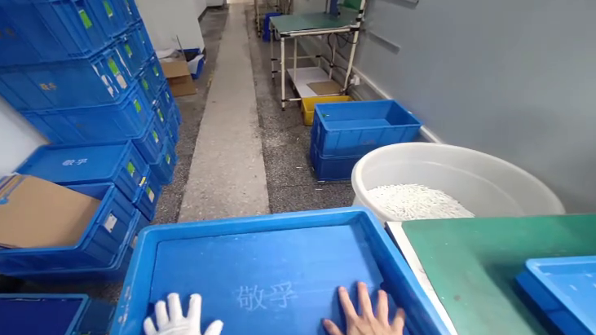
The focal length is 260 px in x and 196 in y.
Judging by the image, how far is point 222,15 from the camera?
23.909 feet

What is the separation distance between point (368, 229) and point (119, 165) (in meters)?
1.217

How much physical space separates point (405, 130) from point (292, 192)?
0.837 metres

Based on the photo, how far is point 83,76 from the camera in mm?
1025

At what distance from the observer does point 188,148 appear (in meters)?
2.130

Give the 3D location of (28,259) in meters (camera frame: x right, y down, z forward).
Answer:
(-1.108, 0.507, 0.899)

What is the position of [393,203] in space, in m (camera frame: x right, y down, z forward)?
(0.433, 0.229, 1.309)

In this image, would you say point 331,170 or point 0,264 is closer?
point 0,264

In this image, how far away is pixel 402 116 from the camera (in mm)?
1879

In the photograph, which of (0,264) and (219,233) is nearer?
(219,233)

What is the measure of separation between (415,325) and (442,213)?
0.894 metres

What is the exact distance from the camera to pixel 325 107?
1730 millimetres

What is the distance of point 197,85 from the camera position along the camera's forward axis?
10.043 feet

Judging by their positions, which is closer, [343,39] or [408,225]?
[408,225]

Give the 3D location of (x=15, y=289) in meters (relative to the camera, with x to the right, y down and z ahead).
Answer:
(-1.495, 0.862, 1.137)

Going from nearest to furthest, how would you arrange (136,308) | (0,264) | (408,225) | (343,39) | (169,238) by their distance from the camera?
(136,308)
(169,238)
(408,225)
(0,264)
(343,39)

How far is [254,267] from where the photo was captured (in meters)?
0.563

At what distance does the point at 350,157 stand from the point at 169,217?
4.110 ft

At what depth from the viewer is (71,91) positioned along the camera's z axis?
107.0 centimetres

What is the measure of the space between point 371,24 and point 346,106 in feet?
3.081

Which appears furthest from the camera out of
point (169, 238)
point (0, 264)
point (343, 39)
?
point (343, 39)

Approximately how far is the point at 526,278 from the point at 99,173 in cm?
152.8

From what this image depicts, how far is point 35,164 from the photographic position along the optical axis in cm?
115.8
